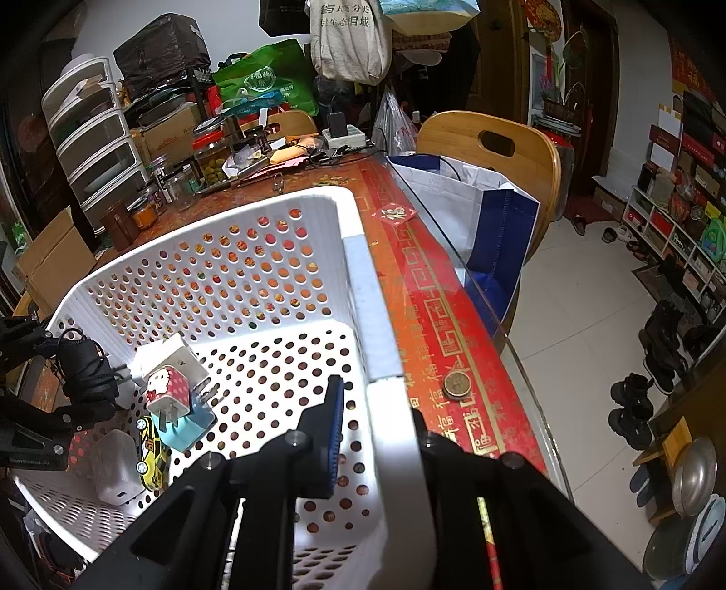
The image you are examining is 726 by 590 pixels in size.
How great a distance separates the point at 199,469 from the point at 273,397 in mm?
144

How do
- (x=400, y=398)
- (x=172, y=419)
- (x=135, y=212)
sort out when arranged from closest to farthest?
(x=400, y=398), (x=172, y=419), (x=135, y=212)

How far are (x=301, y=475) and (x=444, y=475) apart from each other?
0.040 metres

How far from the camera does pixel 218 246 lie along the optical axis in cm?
18.6

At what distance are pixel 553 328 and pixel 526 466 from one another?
136.1 centimetres

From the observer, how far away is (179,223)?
51.9 centimetres

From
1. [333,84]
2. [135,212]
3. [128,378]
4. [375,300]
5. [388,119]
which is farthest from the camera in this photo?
[333,84]

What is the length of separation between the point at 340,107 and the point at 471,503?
1.288 metres

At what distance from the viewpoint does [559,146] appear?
49.88 inches

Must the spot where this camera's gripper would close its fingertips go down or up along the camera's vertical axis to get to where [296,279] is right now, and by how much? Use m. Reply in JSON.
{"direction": "up", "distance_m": 0.063}

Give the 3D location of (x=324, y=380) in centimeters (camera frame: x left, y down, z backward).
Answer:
(2.7, 5.2, -20.8)

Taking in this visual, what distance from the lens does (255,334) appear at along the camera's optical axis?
24.7 cm

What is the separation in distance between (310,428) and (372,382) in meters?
0.031

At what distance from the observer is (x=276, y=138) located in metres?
0.926

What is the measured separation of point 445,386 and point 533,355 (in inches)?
43.01

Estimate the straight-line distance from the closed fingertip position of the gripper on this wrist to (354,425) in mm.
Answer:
71

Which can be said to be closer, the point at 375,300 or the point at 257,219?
the point at 375,300

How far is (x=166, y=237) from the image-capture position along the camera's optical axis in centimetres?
17.5

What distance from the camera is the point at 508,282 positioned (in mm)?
512

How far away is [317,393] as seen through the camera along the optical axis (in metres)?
0.205

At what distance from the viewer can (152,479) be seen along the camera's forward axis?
0.137m

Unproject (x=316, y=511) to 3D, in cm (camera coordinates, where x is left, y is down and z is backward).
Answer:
(2.7, 12.6, -14.3)

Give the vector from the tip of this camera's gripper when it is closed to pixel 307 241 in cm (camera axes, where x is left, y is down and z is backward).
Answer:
(3.8, -8.7, -6.3)

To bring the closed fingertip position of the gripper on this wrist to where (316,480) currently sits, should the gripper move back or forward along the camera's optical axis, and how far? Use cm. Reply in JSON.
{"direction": "back", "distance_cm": 6.2}

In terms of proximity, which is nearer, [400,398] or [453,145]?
[400,398]

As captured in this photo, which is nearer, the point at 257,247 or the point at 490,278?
the point at 257,247

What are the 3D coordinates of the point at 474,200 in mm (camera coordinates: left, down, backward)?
(-205, -199, -439)
